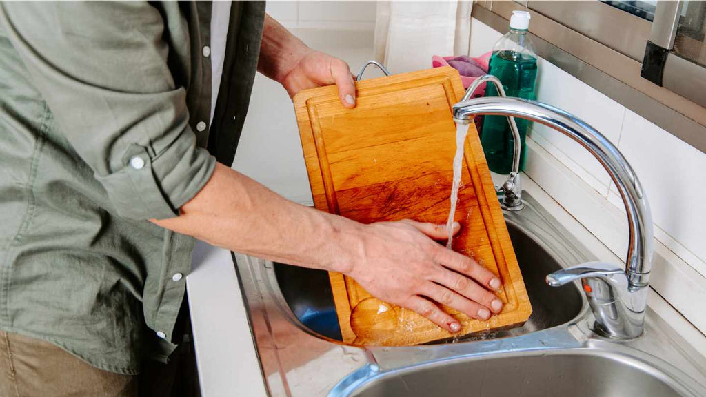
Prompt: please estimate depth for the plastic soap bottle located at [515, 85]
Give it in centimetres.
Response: 142

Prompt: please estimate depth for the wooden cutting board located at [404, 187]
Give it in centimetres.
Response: 121

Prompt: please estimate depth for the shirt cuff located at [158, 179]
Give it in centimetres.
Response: 97

